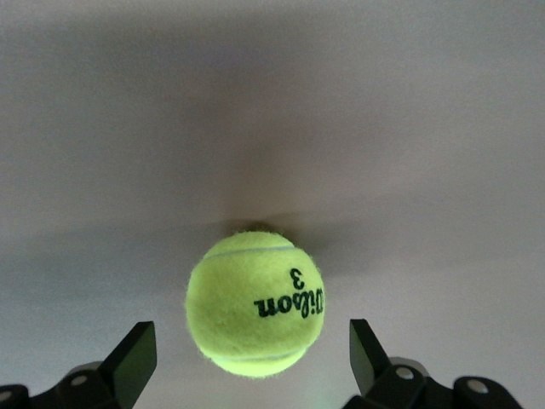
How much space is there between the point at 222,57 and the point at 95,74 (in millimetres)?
53

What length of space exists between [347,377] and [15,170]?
0.822 ft

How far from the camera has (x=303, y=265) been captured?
0.143m

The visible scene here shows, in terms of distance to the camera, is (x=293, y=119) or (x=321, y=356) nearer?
(x=293, y=119)

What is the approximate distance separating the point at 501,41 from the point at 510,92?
0.023 meters

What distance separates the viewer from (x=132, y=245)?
0.180 m

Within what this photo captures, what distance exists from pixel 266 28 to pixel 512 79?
0.344ft

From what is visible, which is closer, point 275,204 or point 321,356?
point 275,204

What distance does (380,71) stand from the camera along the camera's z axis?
5.32 inches

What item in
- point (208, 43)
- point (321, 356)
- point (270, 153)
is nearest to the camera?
point (208, 43)

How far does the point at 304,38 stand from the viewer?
0.421ft

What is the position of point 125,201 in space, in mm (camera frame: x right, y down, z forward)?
(-75, -2, 166)

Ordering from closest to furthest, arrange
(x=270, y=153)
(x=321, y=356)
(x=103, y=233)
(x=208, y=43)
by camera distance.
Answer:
(x=208, y=43)
(x=270, y=153)
(x=103, y=233)
(x=321, y=356)

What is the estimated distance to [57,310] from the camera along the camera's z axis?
206 millimetres

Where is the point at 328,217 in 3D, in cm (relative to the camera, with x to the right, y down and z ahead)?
(2.8, 0.6, 17.3)

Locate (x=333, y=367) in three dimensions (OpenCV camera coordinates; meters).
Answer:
(0.044, 0.120, 0.244)

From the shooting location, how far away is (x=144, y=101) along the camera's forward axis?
0.460ft

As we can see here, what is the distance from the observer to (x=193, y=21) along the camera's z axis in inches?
4.92

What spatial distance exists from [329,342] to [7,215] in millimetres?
206

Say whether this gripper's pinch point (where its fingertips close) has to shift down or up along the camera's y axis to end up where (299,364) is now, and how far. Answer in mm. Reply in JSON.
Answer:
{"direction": "down", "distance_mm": 56}

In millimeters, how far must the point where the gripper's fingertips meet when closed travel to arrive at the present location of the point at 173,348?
95

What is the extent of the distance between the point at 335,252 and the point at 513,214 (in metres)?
0.096

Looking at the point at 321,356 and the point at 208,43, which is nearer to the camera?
the point at 208,43

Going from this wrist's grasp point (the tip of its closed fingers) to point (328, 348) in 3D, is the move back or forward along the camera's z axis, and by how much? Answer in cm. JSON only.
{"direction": "forward", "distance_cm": 6.8}

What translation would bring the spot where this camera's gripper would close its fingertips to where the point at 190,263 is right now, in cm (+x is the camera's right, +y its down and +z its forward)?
(-3.7, -2.7, 2.4)

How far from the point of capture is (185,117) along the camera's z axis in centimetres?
14.4

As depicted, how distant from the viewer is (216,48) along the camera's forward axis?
0.427ft
